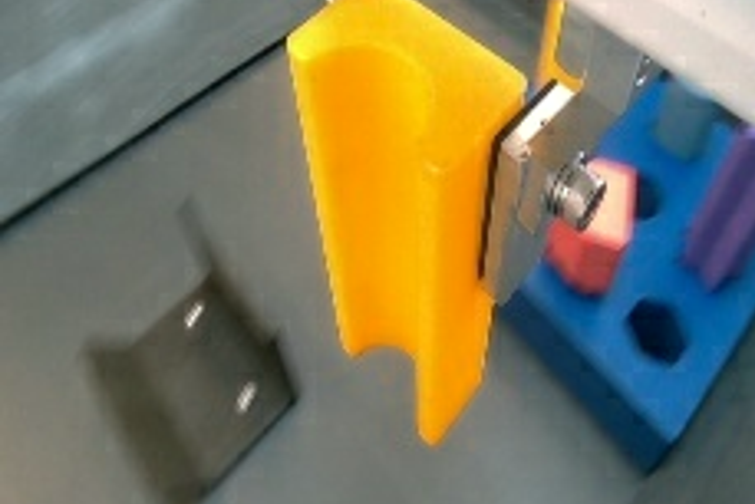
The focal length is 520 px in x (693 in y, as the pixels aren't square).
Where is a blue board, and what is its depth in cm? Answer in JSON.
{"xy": [624, 373], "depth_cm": 34.7}
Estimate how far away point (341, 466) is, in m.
0.372
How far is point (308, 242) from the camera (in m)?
0.460
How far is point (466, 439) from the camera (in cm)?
38.0
